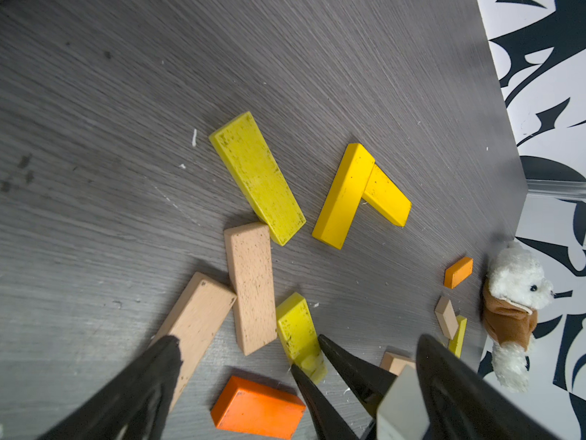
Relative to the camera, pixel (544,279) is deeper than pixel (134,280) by 365 mm.
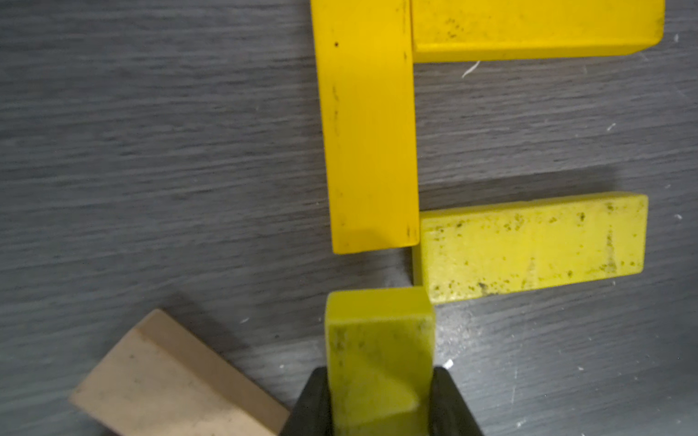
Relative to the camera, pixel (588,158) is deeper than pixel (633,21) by 21 mm.
